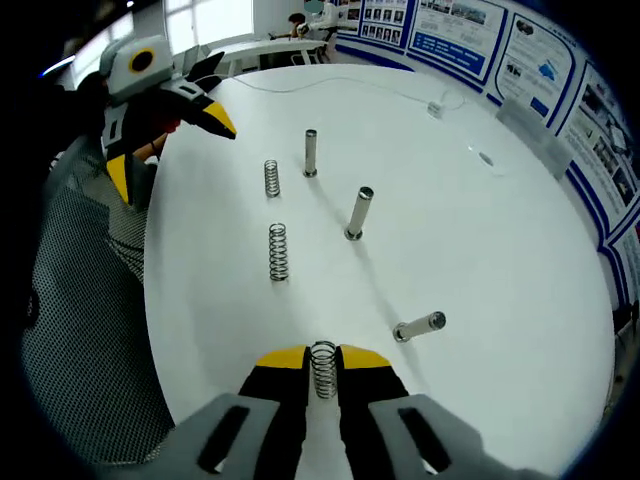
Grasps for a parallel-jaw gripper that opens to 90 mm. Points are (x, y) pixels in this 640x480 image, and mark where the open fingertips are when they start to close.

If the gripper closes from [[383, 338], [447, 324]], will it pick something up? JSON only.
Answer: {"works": true}

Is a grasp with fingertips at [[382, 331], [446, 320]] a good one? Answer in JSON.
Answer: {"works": true}

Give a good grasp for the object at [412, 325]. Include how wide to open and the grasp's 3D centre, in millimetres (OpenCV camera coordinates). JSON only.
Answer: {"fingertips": [[412, 310], [421, 346]], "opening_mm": 28, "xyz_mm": [67, 59, 132]}

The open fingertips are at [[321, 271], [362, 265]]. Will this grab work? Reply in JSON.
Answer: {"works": false, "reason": "misses"}

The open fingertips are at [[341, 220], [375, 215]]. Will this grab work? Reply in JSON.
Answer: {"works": true}

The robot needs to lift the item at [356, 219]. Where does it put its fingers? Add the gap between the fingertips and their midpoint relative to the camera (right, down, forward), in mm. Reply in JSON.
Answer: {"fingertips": [[343, 216], [373, 216]], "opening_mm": 26, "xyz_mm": [30, -25, 176]}

